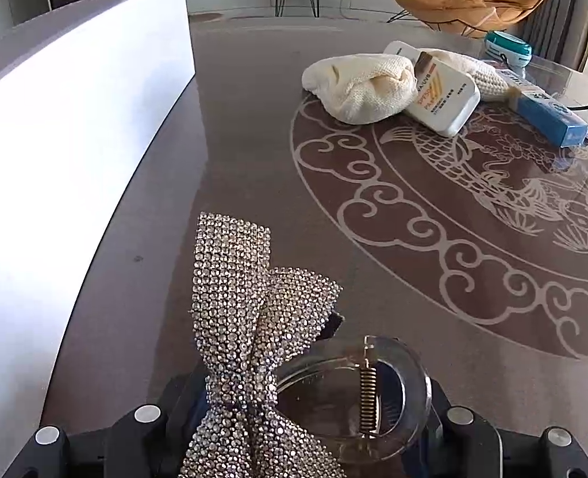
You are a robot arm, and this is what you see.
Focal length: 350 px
Query: Does the camera see pixel (173, 30) at a greater distance than pixel (40, 408)? Write 1 for yes and 0 for no.
Result: 1
Query: At what distance from the camera does pixel (394, 272) appear? Use centimeters.
Result: Maybe 15.4 cm.
Query: Pixel (353, 287) — depth? Use centimeters.
Result: Roughly 14.9 cm from the viewpoint.
Query: How far off is pixel (93, 44) from whoever took this picture? Use centimeters.
Result: About 13.2 cm.
